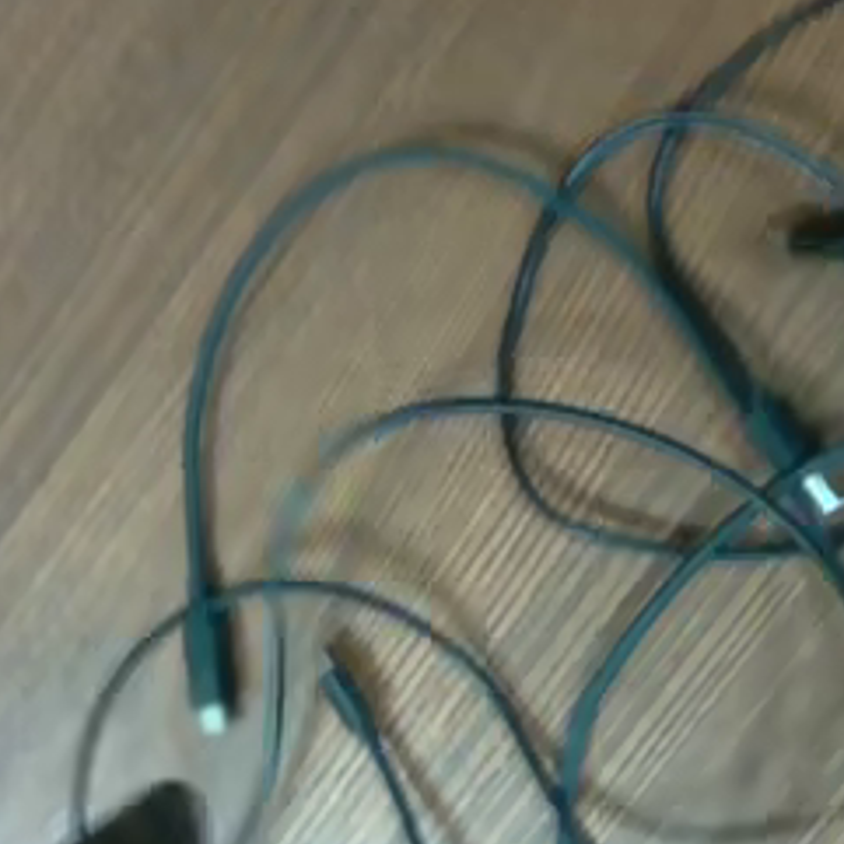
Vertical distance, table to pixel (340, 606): 0 millimeters
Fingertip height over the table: 177 millimeters
